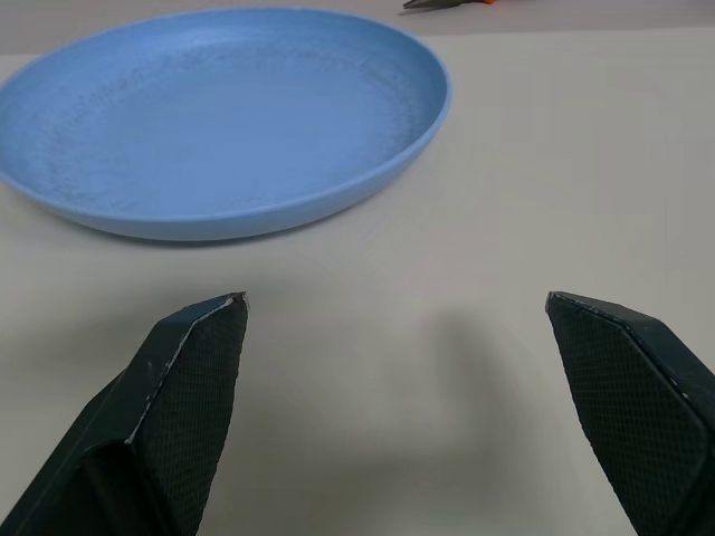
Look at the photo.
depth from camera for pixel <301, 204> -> ~15 centimeters.
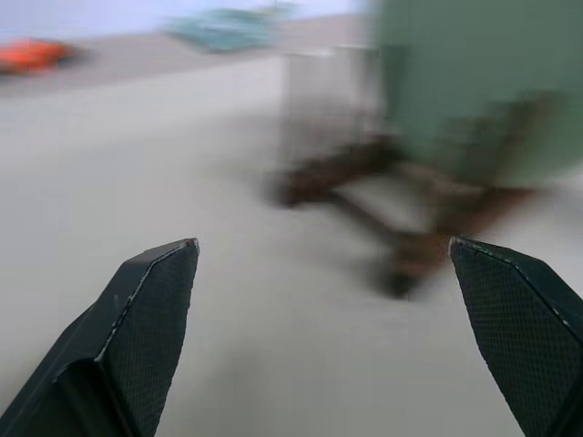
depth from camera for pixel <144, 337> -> ~7 centimeters.
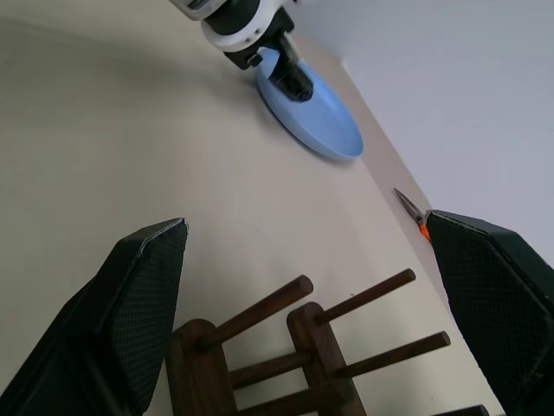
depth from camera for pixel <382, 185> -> ~52 centimeters.
